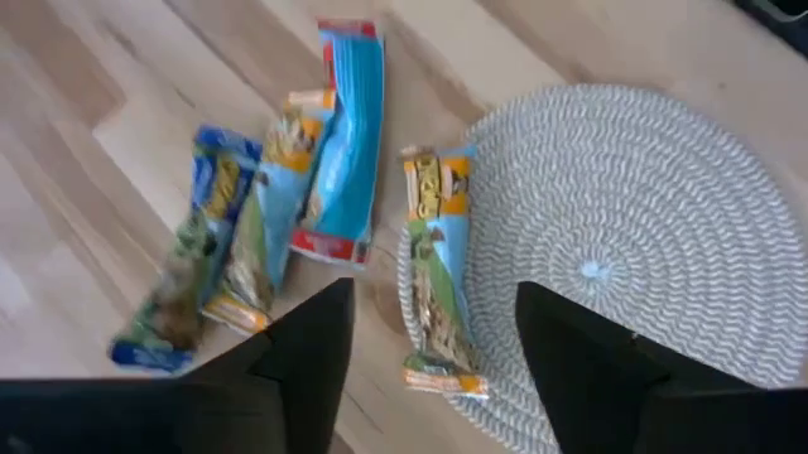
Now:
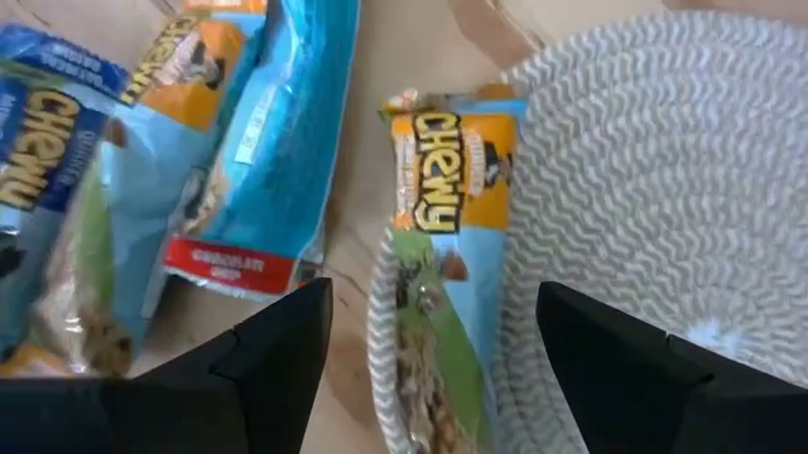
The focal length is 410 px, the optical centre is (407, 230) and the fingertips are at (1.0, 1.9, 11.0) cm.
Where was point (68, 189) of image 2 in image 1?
[238, 208]
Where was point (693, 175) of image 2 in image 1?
[579, 180]
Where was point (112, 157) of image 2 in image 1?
[262, 191]
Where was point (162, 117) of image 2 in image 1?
[284, 169]
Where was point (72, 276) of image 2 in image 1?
[246, 253]
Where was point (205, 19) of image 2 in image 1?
[301, 115]
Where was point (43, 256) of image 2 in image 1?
[225, 245]
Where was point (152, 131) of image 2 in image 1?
[280, 177]
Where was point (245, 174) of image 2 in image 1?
[330, 196]
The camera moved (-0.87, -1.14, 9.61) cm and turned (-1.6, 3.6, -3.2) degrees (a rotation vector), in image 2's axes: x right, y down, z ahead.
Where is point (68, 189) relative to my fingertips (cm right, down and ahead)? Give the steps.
In image 1: (238, 208)
Lens distortion: small
Without the rotation = (238, 208) rotated by (1.6, -3.6, 3.2) degrees = (208, 185)
Shift in x = 208 - 68 = 140 px
Pixels from centre = 208 - 407 = -199 px
Depth = (focal length × move right - pixels from centre × move ahead) / shift = (410 × (-0.87) - (-199) × 9.61) / 140 = (-356.7 - (-1912.39)) / 140 = 1555.69 / 140 = 11.1 cm
Right of the camera = (x - centre x) × depth / focal length = (68 - 407) × 11.1 / 410 = -9.2 cm
Down from the camera = (y - centre y) × depth / focal length = (189 - 230) × 11.1 / 410 = -1.1 cm
Offset = (right, down, depth) - fingertips = (-9.2, -1.1, 11.1) - (1.0, 1.9, 11.0) = (-10.2, -3.0, 0.1) cm
If I closed now, would that point be between the fingertips? no
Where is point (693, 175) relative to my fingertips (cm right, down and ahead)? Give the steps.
In image 1: (579, 180)
Lens distortion: small
Without the rotation = (579, 180) rotated by (1.6, -3.6, 3.2) degrees = (553, 178)
Shift in x = 553 - 693 = -140 px
Pixels from centre = 553 - 407 = 146 px
Depth = (focal length × move right - pixels from centre × move ahead) / shift = (410 × (-0.87) - 146 × 9.61) / (-140) = (-356.7 - 1403.06) / (-140) = -1759.76 / (-140) = 12.6 cm
Right of the camera = (x - centre x) × depth / focal length = (693 - 407) × 12.6 / 410 = 8.8 cm
Down from the camera = (y - centre y) × depth / focal length = (175 - 230) × 12.6 / 410 = -1.7 cm
Offset = (right, down, depth) - fingertips = (8.8, -1.7, 12.6) - (1.0, 1.9, 11.0) = (7.8, -3.6, 1.6) cm
If I closed now, would that point be between the fingertips? no
